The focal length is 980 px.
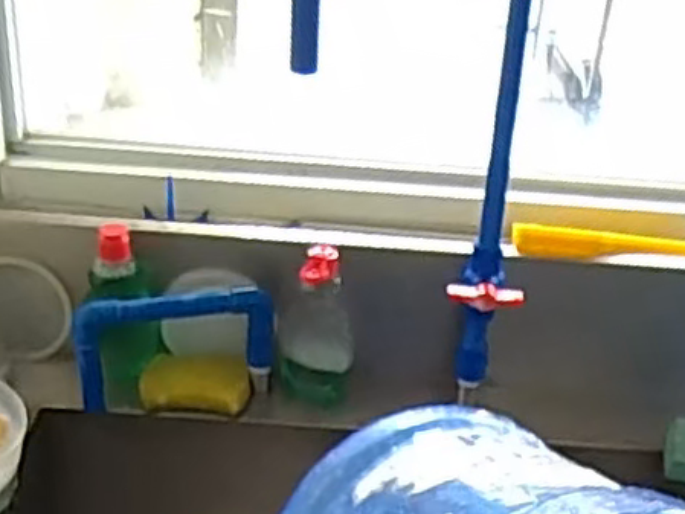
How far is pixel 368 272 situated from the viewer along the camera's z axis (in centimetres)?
92.0

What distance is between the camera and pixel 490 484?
584 millimetres

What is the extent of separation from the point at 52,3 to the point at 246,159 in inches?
13.15

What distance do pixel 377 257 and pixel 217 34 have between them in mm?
557

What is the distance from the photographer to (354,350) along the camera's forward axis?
0.927m

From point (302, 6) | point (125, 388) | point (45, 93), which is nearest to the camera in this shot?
point (302, 6)

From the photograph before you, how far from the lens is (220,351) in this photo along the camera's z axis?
940 millimetres

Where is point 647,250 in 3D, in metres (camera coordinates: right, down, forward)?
(0.289, -0.006, 0.930)

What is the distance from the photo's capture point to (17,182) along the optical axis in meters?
0.978

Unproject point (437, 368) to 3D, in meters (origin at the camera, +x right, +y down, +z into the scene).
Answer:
(0.092, 0.108, 0.951)

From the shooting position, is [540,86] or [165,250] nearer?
[165,250]

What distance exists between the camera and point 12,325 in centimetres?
94.8

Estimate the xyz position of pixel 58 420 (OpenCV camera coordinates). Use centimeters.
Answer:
(-27.9, 16.0, 96.8)

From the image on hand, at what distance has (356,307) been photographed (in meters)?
0.920

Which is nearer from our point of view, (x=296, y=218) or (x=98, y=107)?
(x=296, y=218)

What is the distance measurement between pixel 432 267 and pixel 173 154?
28.9cm

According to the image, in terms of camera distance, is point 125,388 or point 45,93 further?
point 45,93

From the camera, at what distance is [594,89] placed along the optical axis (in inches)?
87.90

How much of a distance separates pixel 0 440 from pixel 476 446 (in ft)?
1.280

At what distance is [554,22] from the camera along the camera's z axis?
2515 mm

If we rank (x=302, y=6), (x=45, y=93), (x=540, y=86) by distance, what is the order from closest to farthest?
(x=302, y=6)
(x=45, y=93)
(x=540, y=86)

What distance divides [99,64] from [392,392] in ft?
1.902

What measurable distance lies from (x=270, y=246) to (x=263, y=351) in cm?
9.8
